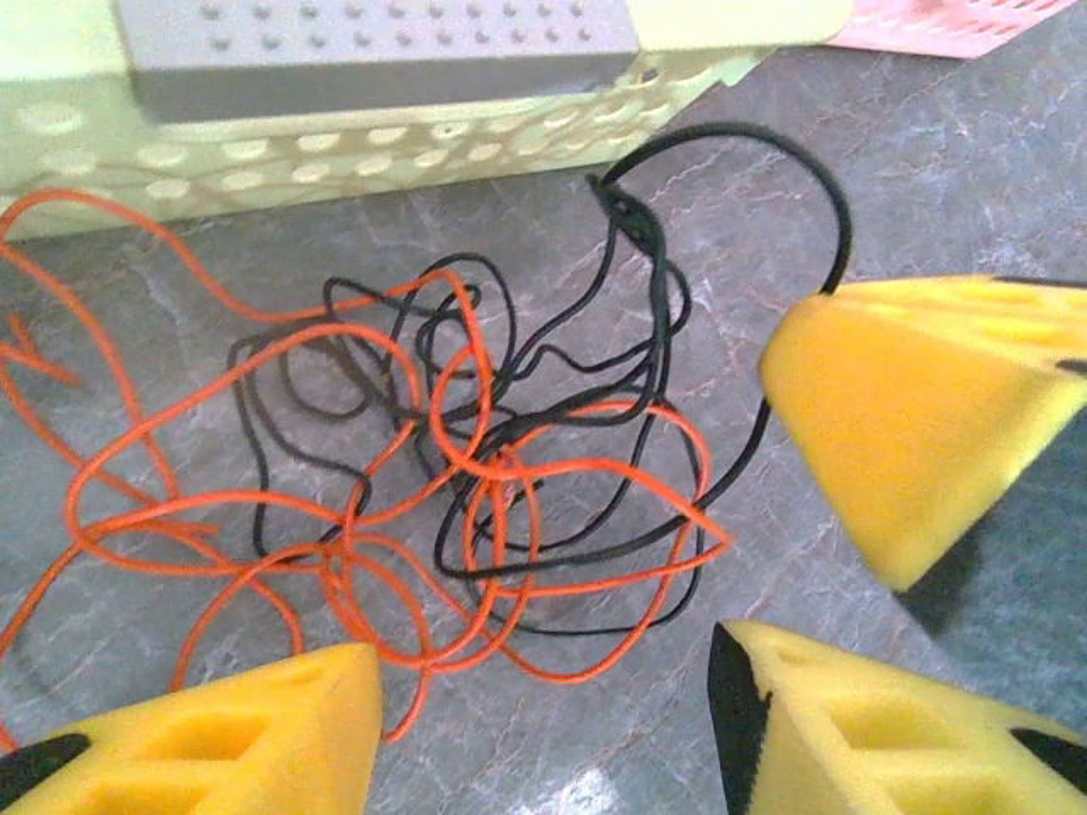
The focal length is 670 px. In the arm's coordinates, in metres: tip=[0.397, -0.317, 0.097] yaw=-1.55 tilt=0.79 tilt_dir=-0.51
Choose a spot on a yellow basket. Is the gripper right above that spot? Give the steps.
Yellow basket: at (77, 131)
Where the gripper would land: (402, 612)
Gap right in the image ≈ -0.068 m
Gap up in the image ≈ 0.081 m
Image right, in the arm's axes = (cos(yaw), sin(yaw)) = (cos(-1.55), sin(-1.55)) = (0.021, -1.000)
Image up, in the arm's axes = (-sin(yaw), cos(yaw)) = (1.000, 0.021)
Move = gap right × image right + gap up × image up = -0.068 × (0.021, -1.000) + 0.081 × (1.000, 0.021) = (0.080, 0.070) m
Goal = tip + move = (0.397, -0.317) + (0.080, 0.070) = (0.477, -0.247) m
Length of the move = √(0.080² + 0.070²) = 0.106 m
Lined up (within 0.02 m)? 0.106 ≥ 0.02, so no
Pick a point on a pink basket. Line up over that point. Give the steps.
Pink basket: at (963, 29)
Where the gripper would land: (402, 612)
Gap right in the image ≈ 0.216 m
Gap up in the image ≈ 0.219 m
Image right, in the arm's axes = (cos(yaw), sin(yaw)) = (cos(-1.55), sin(-1.55)) = (0.021, -1.000)
Image up, in the arm's axes = (-sin(yaw), cos(yaw)) = (1.000, 0.021)
Move = gap right × image right + gap up × image up = 0.216 × (0.021, -1.000) + 0.219 × (1.000, 0.021) = (0.224, -0.211) m
Goal = tip + move = (0.397, -0.317) + (0.224, -0.211) = (0.621, -0.528) m
Length of the move = √(0.224² + (-0.211)²) = 0.308 m
Lined up already (within 0.02 m)? 0.308 ≥ 0.02, so no
